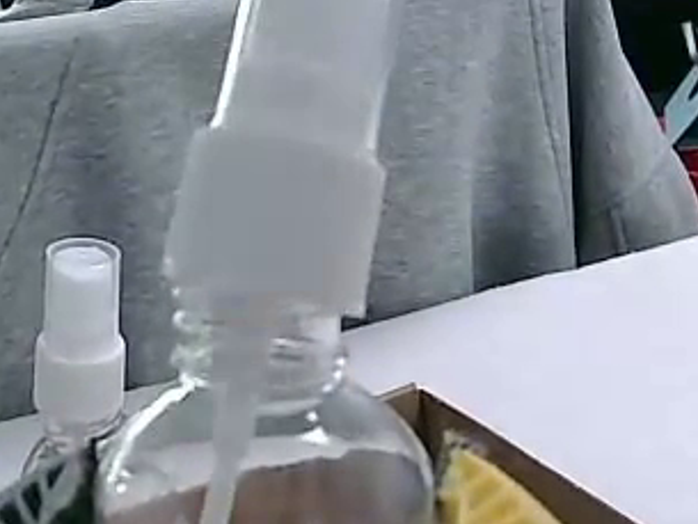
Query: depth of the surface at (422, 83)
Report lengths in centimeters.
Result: Around 56 cm.
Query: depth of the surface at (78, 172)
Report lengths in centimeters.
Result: Around 52 cm.
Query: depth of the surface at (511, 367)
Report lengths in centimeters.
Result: Around 54 cm.
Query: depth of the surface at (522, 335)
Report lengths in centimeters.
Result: Around 57 cm.
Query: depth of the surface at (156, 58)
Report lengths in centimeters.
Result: Around 52 cm.
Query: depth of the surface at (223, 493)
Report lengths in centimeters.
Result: Around 11 cm.
